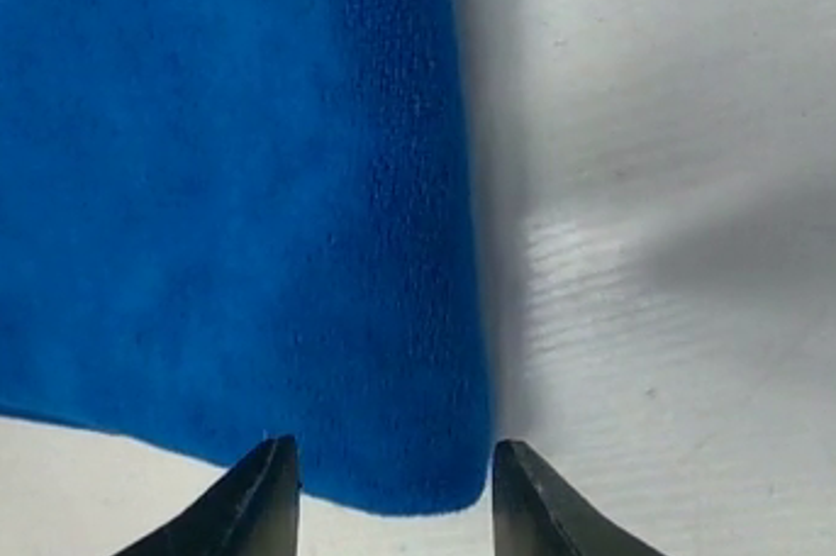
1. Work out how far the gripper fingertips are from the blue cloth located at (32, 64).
Roughly 11.0 cm
